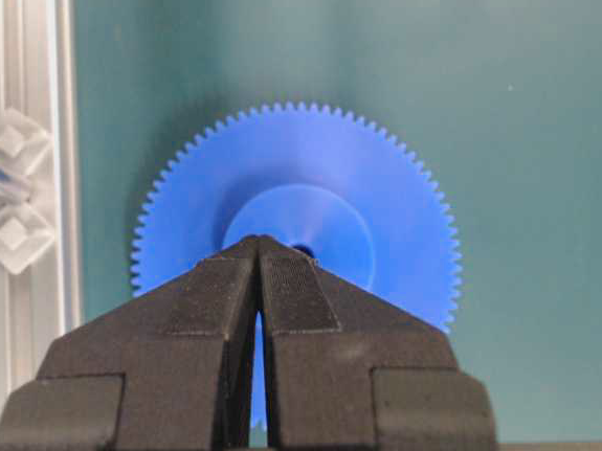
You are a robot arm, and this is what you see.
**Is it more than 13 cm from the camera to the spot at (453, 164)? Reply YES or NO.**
YES.

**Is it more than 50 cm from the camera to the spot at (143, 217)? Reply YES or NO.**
NO.

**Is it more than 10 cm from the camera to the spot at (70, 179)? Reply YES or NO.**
YES.

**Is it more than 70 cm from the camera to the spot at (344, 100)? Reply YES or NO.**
NO.

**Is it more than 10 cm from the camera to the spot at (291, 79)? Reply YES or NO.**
YES.

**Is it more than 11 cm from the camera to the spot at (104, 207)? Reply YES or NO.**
YES.

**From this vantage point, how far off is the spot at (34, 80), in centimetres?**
~24.6 cm.

